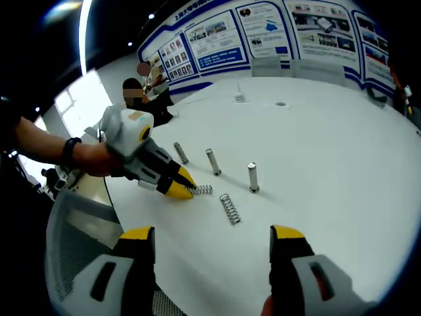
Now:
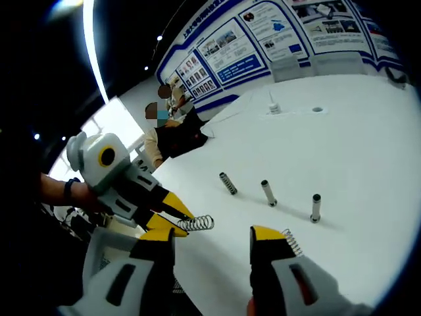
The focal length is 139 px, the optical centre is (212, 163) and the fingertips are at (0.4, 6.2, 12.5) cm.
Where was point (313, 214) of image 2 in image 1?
[252, 185]
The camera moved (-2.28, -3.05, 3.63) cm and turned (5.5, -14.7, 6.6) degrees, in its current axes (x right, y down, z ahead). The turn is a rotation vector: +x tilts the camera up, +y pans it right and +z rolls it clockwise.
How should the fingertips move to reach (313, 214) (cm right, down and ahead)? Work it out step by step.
Match in image 1: (252, 185)
Lens distortion: too large to triangulate
Estimated depth ≈ 14.5 cm
Right of the camera ≈ 14.0 cm
Down from the camera ≈ 7.2 cm
From the fingertips = (right, down, depth) - fingertips = (14.0, 7.2, 14.5) - (0.4, 6.2, 12.5) = (13.6, 1.0, 2.0) cm
If I closed now, would that point be between the fingertips? no
